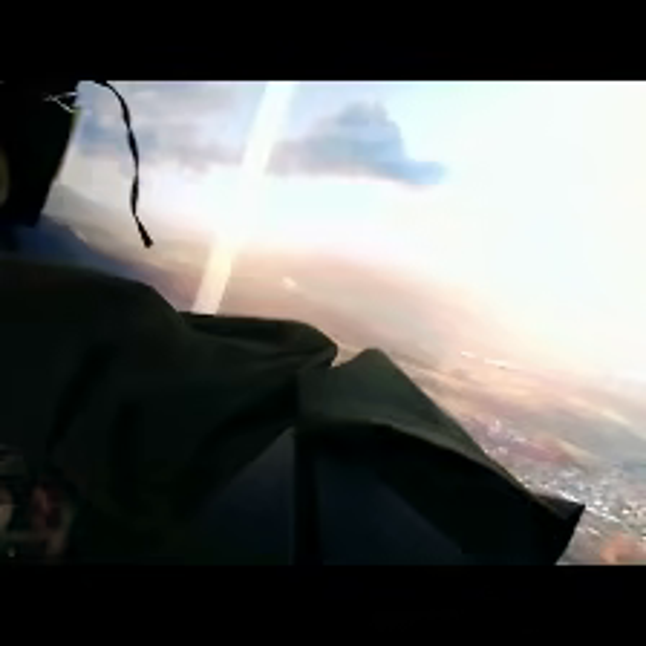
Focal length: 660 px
(1) Given pixel (477,266) and pixel (321,252), return the one farther from the camera. Tell me briefly.
Solution: Pixel (321,252), by depth.
(2) Is pixel (520,295) in excess of 88 cm from the lens?
Solution: Nope.
(3) Which is farther away in this picture, pixel (408,174) or pixel (200,272)? Tell me briefly.
Solution: Pixel (200,272), I'd say.
(4) Find the depth of pixel (459,136). In cm, please. Tell me briefly.
Solution: Around 48.1 cm.
(5) Measure the straight-line distance from pixel (408,174) to pixel (402,142). In cm, please. Answer in a sentence.
Solution: It's about 2.8 cm.
